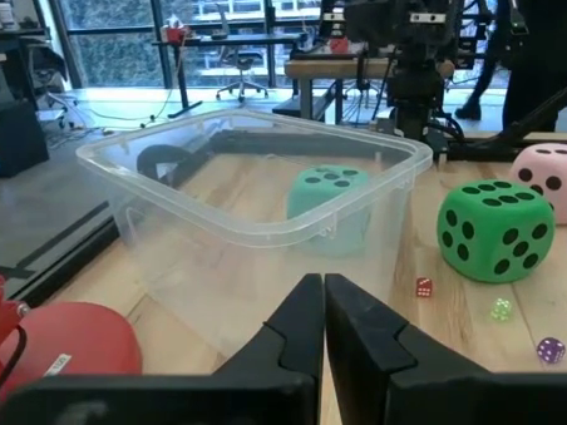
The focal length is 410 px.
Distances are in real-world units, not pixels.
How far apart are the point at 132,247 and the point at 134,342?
0.09m

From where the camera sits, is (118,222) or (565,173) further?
(565,173)

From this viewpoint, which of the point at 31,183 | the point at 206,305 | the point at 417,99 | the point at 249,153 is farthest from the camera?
the point at 31,183

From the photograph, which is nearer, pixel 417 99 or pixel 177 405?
pixel 177 405

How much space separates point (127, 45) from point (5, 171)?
2276mm

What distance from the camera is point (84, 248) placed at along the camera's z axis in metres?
0.46

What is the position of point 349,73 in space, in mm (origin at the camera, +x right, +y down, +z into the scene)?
(309, -653, 1909)

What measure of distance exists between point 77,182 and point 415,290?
3.15 meters

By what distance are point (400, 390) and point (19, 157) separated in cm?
392.1

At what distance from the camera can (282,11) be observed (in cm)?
424.1

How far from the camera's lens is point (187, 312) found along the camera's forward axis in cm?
34.7

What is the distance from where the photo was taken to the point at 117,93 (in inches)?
195.33

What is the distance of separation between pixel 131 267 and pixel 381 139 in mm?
298

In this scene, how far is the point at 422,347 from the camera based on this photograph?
0.07 metres

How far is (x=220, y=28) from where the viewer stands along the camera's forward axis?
444.4 cm

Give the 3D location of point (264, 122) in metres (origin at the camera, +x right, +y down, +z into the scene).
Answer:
(-0.020, -0.093, 0.422)

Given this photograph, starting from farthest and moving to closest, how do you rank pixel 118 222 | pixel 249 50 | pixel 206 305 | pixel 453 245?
pixel 249 50
pixel 453 245
pixel 118 222
pixel 206 305

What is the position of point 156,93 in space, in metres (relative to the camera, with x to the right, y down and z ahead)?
(-1.522, -1.425, 4.896)

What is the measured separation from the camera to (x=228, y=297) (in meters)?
0.28

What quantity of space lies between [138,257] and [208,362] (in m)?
0.12

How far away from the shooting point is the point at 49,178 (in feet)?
10.36

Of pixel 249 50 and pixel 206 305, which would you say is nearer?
pixel 206 305

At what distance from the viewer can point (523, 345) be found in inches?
12.53
